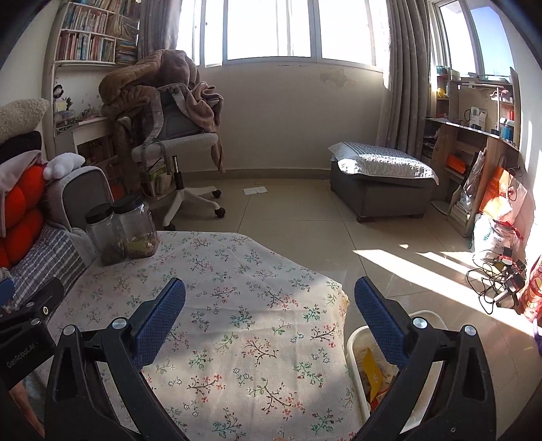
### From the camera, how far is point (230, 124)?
About 1.66 m

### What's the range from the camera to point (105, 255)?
About 0.46 m

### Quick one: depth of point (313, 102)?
About 1.52 m

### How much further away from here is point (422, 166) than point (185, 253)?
About 0.44 m

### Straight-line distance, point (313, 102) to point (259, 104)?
About 0.45 m

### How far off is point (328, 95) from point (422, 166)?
About 0.98 m

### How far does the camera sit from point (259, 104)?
About 1.56 m

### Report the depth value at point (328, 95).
About 1.47 m

